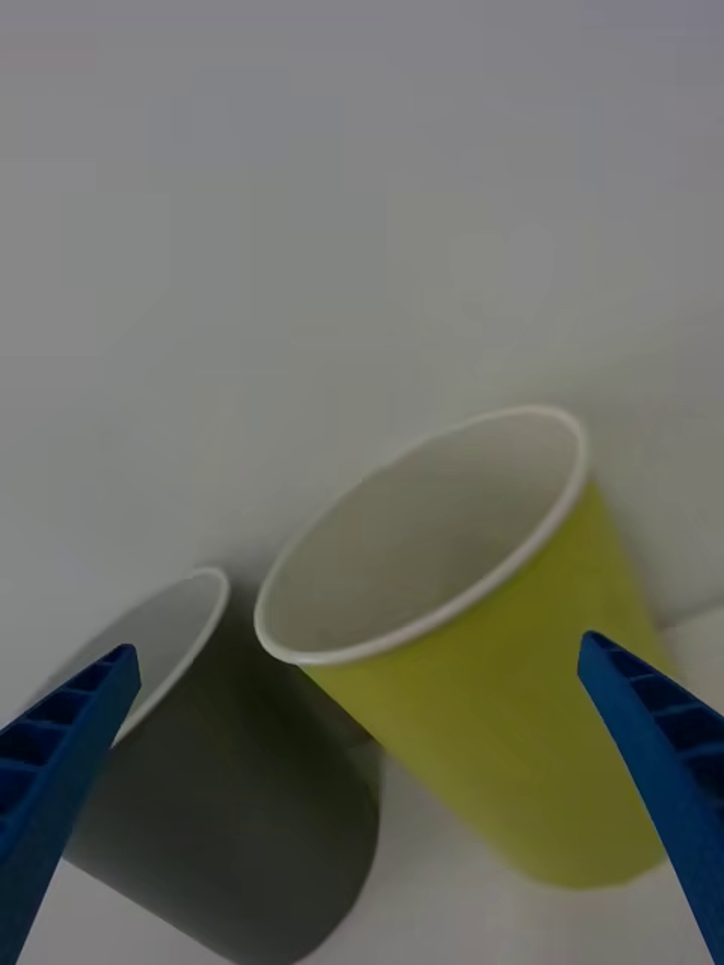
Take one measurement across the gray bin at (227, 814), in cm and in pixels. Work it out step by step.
Actual size ≈ 27.4 cm
Opposite edges: (83, 644), (331, 930)
Size in pixels = sqrt((331 - 83)^2 + (930 - 644)^2) = 379 px
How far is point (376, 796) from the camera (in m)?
0.480
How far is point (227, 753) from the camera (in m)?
0.360
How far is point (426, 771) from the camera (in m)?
0.312
